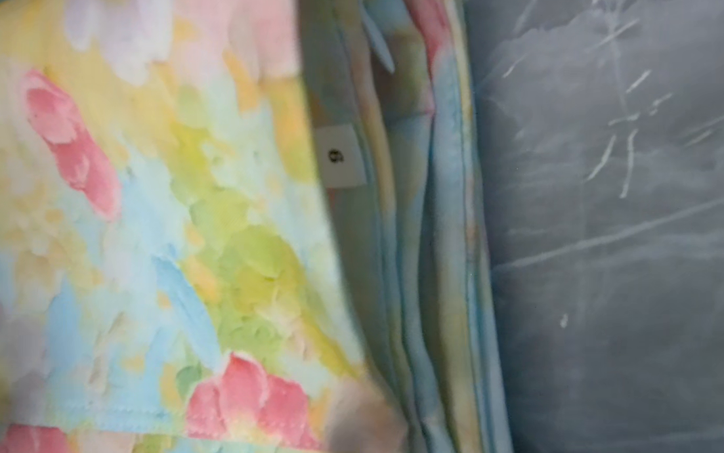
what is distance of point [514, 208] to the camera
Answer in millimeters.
98 mm
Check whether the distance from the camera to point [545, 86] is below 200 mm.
yes
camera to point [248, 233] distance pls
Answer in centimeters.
10.0 cm
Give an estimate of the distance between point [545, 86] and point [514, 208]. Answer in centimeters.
2.7 cm
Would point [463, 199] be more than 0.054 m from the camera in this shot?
yes
